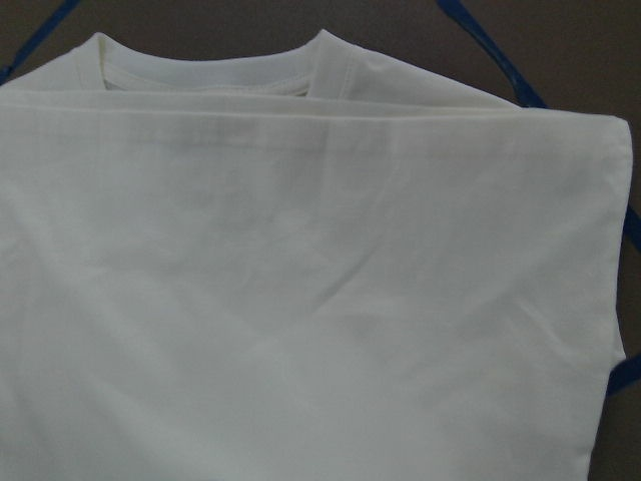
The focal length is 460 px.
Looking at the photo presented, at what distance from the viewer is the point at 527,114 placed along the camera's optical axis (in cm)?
24.4

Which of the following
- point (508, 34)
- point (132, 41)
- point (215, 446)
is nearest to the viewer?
point (508, 34)

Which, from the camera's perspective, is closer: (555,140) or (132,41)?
(555,140)

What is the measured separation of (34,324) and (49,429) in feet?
0.246

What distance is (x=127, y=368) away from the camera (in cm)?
30.9

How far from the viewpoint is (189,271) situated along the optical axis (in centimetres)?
29.9

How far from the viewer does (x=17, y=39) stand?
34.4 centimetres

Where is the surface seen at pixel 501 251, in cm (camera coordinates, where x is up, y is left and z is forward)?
(-0.6, -9.5, 24.7)

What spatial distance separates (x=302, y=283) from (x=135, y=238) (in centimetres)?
12.1

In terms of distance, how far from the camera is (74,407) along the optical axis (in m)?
0.319

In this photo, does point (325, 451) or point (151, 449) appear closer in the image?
point (325, 451)

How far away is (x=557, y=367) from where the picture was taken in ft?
0.773

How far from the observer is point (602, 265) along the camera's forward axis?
0.759ft

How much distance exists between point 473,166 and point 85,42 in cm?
27.9

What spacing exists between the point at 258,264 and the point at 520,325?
0.152m

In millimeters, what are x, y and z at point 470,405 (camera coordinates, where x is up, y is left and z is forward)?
(-89, -79, 247)

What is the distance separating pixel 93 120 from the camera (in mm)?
321

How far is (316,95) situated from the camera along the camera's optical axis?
28.0 centimetres

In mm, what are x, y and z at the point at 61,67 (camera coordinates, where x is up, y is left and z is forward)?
(121, 183, 325)

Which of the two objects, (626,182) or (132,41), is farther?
(132,41)

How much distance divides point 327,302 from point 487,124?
0.134m

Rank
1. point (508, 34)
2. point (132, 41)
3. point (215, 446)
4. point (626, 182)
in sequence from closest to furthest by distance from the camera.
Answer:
point (626, 182) < point (508, 34) < point (215, 446) < point (132, 41)

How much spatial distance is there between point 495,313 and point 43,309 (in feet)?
1.002
